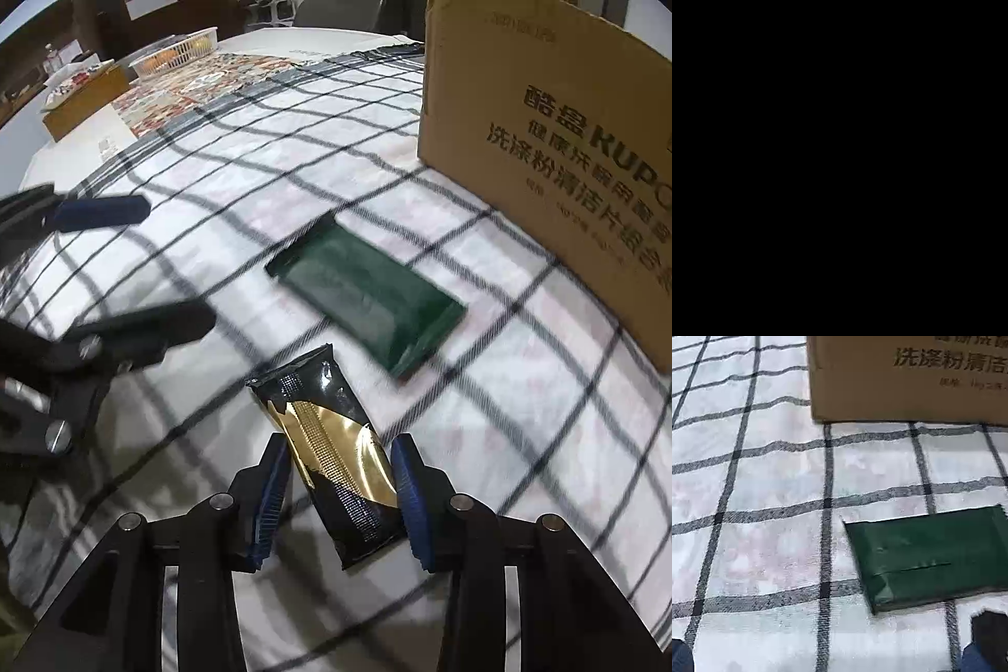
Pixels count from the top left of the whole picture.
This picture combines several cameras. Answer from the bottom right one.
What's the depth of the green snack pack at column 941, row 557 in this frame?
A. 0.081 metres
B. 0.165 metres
B. 0.165 metres
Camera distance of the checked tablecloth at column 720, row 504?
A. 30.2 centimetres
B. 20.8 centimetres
B. 20.8 centimetres
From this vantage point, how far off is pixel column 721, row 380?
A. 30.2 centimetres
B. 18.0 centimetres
A. 30.2 centimetres
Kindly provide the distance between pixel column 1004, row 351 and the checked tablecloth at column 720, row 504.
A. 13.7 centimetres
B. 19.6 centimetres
B. 19.6 centimetres
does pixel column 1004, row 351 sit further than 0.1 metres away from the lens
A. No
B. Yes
B. Yes
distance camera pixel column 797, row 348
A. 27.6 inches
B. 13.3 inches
B. 13.3 inches
